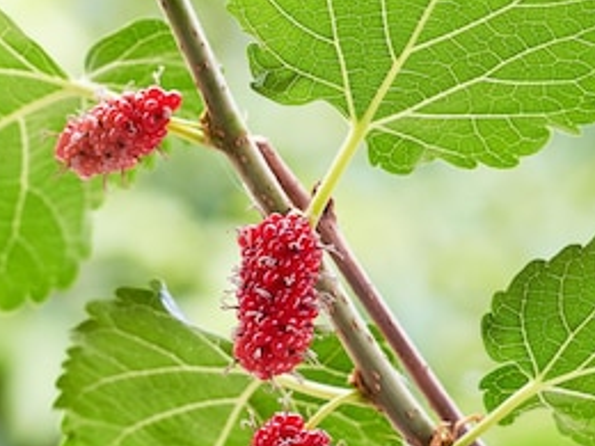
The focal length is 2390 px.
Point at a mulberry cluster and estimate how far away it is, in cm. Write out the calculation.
Pixel: (275, 293)
Endpoints: (266, 378), (284, 216)
Apparent span = √((284 − 266)² + (378 − 216)²) = 163 px
Actual span ≈ 2.4 cm
Depth = focal length × actual span ÷ apparent span = 2390 × 2.4 ÷ 163 = 35.2 cm
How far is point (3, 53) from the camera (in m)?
0.38
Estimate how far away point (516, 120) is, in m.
0.38
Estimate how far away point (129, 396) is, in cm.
41.8
